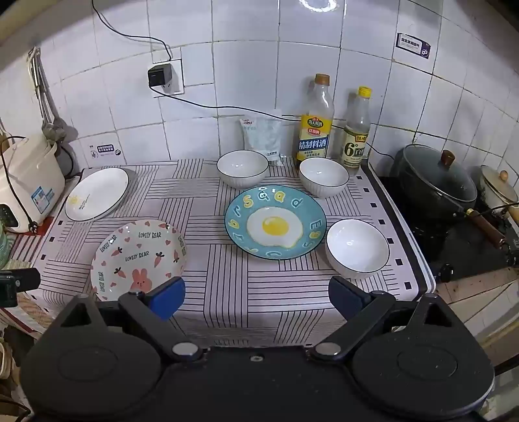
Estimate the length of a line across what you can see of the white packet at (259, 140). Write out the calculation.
True size ≈ 9.0 cm
Edge pixels: (244, 141), (280, 140)
Apparent size = √((280 − 244)² + (141 − 140)²) = 36 px
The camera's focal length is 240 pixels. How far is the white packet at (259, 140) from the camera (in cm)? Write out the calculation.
Distance from the camera = focal length × true size / apparent size = 240 × 9.0 / 36 = 60.0 cm
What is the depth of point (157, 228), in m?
0.454
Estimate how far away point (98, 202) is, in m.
0.536
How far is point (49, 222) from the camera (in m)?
0.489
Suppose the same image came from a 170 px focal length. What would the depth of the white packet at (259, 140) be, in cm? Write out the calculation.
Distance from the camera = focal length × true size / apparent size = 170 × 9.0 / 36 = 42.5 cm
